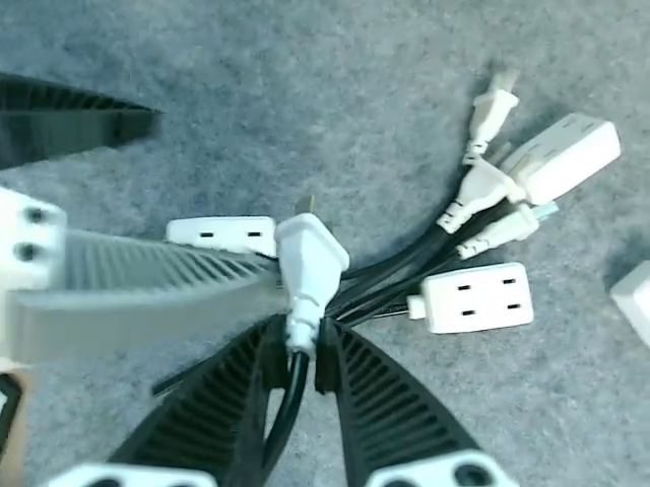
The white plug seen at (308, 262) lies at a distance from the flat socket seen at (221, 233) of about 10 centimeters.
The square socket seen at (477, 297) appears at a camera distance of 22 centimeters.
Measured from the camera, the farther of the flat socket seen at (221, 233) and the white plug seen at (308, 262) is the flat socket.
